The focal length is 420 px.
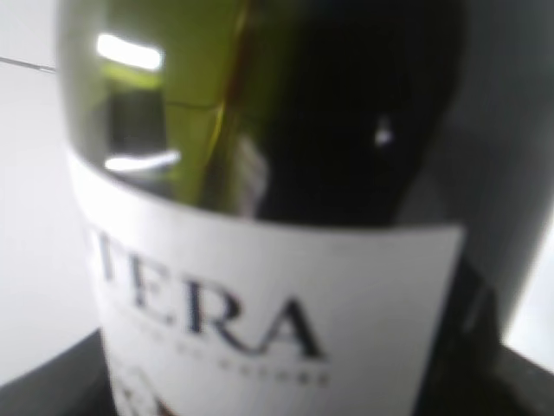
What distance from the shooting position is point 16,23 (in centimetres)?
36.3

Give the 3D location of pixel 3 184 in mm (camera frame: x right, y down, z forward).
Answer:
(-262, -11, 406)

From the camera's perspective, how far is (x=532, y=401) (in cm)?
6.5

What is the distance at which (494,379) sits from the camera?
0.07 meters

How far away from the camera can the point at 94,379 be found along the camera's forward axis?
7.1 cm

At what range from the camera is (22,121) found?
38.3cm

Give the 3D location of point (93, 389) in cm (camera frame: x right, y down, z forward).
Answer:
(-2.9, 3.0, 6.7)

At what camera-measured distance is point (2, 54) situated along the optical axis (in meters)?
0.37

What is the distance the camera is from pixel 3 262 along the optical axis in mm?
433

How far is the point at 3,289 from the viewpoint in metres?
0.44

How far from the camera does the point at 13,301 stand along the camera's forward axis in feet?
1.47
